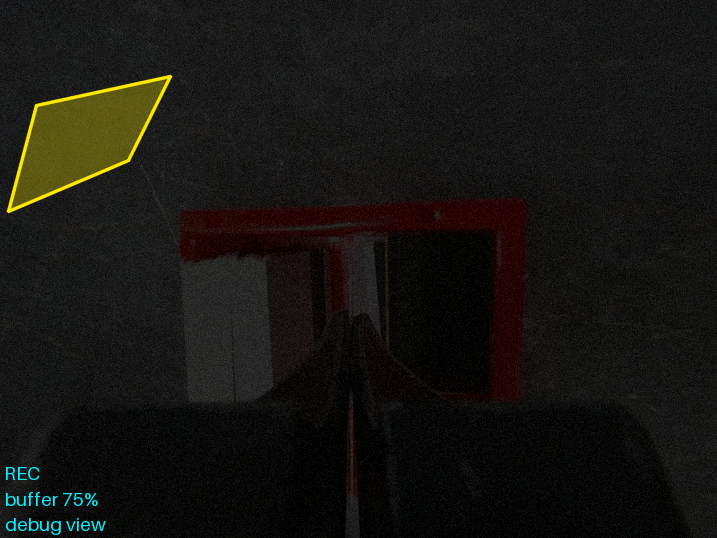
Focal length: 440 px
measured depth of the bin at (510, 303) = 16.0 centimeters
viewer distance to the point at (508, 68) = 21.9 centimeters
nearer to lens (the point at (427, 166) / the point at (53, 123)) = The point at (427, 166)
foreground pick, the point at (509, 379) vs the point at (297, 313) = The point at (509, 379)
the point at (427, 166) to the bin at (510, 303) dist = 10.2 centimeters
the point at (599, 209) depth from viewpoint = 21.4 centimeters
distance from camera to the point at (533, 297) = 22.7 centimeters
